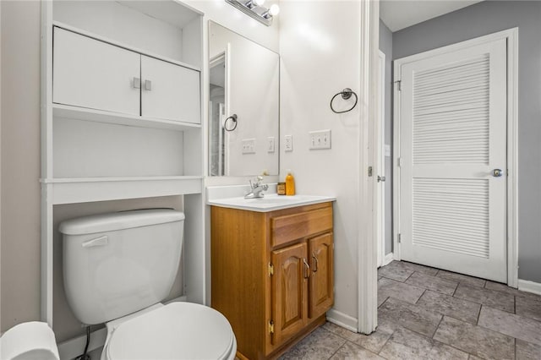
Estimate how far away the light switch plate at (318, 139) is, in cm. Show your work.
Edge pixels: (309, 139), (331, 139)
Real span ≈ 14.6 cm
Apparent span = 331 - 309 = 22 px
Focal length ≈ 280 px
Distance = focal length * real span / apparent span = 280 * 14.6 / 22 = 185.8 cm
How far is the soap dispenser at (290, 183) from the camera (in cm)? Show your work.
Edge pixels: (289, 172), (290, 195)
Real span ≈ 16.8 cm
Apparent span = sqrt((290 - 289)^2 + (195 - 172)^2) = 23 px
Distance = focal length * real span / apparent span = 280 * 16.8 / 23 = 204.5 cm
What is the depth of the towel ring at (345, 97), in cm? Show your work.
Edge pixels: (329, 101), (358, 101)
Real span ≈ 17.4 cm
Apparent span = 358 - 329 = 29 px
Distance = focal length * real span / apparent span = 280 * 17.4 / 29 = 168.0 cm
